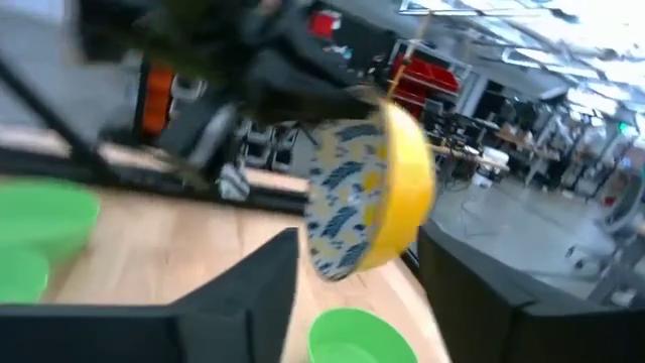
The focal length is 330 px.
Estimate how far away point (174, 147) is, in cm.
18.0
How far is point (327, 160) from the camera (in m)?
0.257
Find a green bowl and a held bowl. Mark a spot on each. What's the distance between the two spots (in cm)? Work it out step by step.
Green bowl: pixel (352, 338), depth ≈ 38.1 cm
Held bowl: pixel (368, 197), depth ≈ 23.0 cm
Difference across the image ≈ 17.2 cm
Depth difference = 38.1 - 23.0 = 15.1 cm
Total distance = √(difference across the image² + depth difference²) = √(17.2² + 15.1²) = 22.9 cm
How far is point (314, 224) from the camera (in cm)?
25.0
